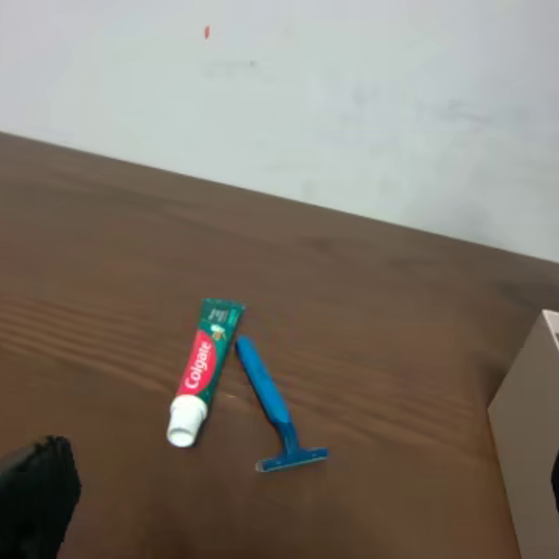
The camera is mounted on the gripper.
Q1. Should the gripper move to the right or to the left in order to pull away from the toothpaste tube at pixel x=222, y=311?
A1. Right.

Q2. In this photo, which way must the blue razor at pixel x=297, y=455 travel vertically to reach the toothpaste tube at pixel x=222, y=311: up or down?
A2. Up.

Q3. Would the fingertips move past the toothpaste tube at pixel x=222, y=311 with the gripper advancing 6.6 in? Answer yes or no.
A3. No.

